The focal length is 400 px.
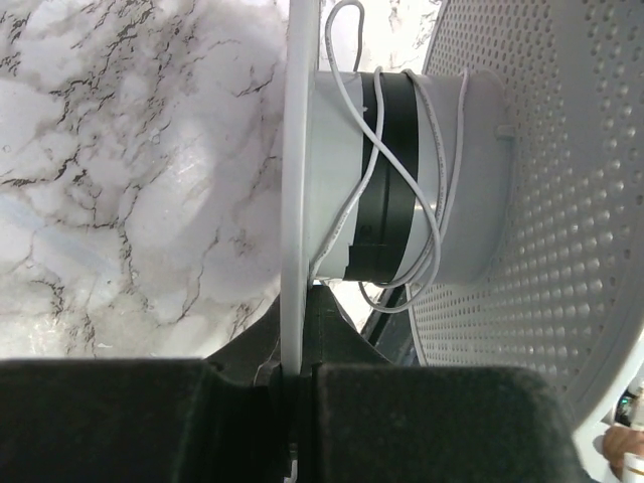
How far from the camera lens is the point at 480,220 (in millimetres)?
122

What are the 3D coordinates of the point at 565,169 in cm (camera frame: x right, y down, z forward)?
(5.8, -1.9, 9.5)

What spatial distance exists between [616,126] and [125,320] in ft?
0.66

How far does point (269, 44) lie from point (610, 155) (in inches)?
7.47

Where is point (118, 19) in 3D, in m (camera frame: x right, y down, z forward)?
(-0.088, -0.097, 0.167)

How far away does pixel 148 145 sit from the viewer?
18.5 centimetres

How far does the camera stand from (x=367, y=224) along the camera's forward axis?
0.12m

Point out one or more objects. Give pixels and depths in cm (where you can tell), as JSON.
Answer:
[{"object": "reel flange", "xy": [298, 151], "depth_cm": 6.5}, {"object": "cable", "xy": [375, 151]}, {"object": "hub", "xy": [473, 181], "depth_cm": 11.8}]

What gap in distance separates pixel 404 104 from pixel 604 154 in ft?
0.18

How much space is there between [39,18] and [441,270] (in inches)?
6.97

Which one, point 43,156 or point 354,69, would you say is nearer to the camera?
point 43,156

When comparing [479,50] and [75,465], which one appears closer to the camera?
[75,465]

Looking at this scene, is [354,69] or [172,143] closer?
[172,143]

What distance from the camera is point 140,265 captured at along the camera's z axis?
192 mm

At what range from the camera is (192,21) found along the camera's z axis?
18.9cm

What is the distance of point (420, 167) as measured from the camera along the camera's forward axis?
11.8cm

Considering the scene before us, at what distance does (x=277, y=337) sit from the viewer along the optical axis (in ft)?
0.30

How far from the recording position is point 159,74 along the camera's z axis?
0.598ft
